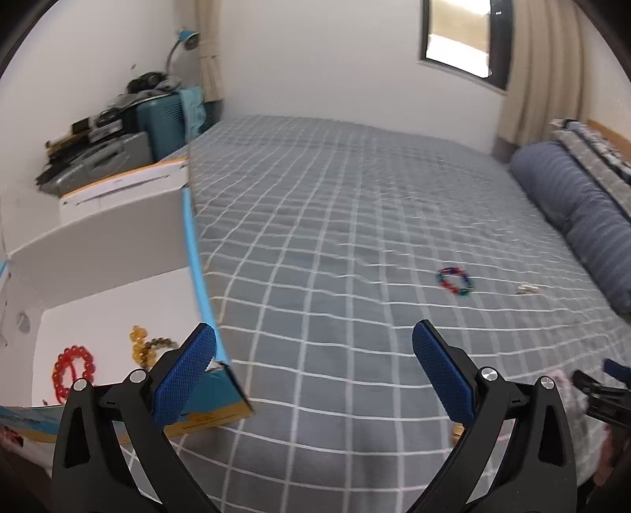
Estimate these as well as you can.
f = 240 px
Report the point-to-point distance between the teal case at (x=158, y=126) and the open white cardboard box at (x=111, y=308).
approx 812 mm

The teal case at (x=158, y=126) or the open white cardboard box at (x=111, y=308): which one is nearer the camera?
That's the open white cardboard box.

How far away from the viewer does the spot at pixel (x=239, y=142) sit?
I'd estimate 849 mm.

